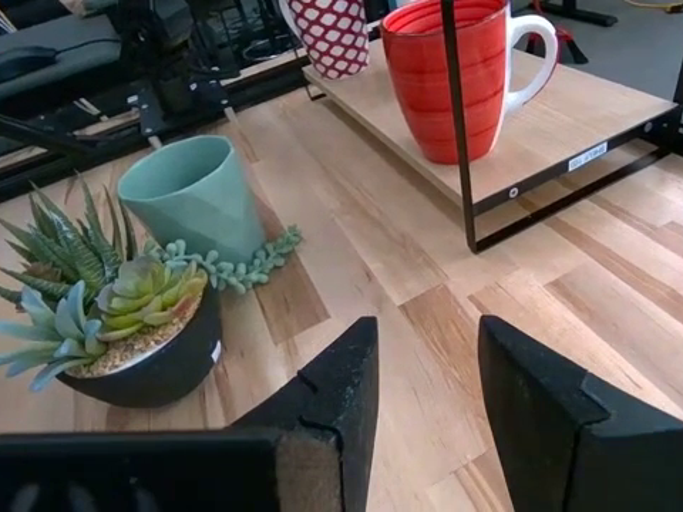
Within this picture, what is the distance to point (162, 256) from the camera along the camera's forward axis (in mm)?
318

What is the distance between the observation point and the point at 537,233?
1.105 feet

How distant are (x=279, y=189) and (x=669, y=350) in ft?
1.21

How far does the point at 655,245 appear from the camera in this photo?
0.30m

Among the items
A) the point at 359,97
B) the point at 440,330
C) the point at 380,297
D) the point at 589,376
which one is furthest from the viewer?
the point at 359,97

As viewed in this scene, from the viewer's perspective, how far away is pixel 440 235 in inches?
14.46

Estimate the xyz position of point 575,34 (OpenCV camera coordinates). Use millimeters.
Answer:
(1491, -1413, 2792)

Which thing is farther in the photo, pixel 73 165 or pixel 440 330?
pixel 73 165

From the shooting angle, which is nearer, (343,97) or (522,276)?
(522,276)

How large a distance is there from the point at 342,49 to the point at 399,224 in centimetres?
26.1

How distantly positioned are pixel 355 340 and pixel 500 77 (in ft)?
0.91

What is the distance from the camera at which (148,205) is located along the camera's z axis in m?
0.33

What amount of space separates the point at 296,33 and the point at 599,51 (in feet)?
8.78

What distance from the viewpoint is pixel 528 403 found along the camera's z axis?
2.87 inches

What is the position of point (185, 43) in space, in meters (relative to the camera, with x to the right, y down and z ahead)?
(-0.199, -0.273, 0.613)

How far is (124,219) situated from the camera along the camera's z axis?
328 millimetres

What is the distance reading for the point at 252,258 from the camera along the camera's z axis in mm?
387

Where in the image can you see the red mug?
(444,78)
